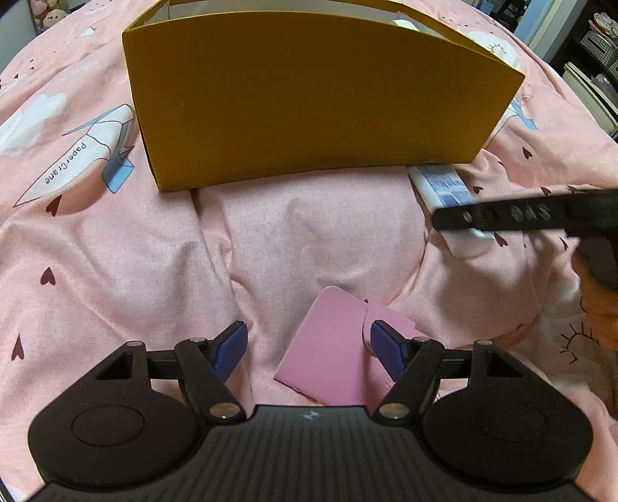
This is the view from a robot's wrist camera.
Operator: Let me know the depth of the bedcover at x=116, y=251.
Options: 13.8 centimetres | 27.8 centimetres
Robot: 13.8 centimetres
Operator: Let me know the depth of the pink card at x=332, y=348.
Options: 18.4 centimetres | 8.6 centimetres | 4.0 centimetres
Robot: 18.4 centimetres
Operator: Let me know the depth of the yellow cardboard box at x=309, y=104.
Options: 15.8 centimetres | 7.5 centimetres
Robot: 15.8 centimetres
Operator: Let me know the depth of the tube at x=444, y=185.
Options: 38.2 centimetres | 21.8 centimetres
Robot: 21.8 centimetres
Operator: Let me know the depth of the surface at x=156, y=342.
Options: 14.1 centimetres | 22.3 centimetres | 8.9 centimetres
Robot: 14.1 centimetres
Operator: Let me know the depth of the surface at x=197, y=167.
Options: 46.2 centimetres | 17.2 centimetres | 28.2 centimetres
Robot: 17.2 centimetres
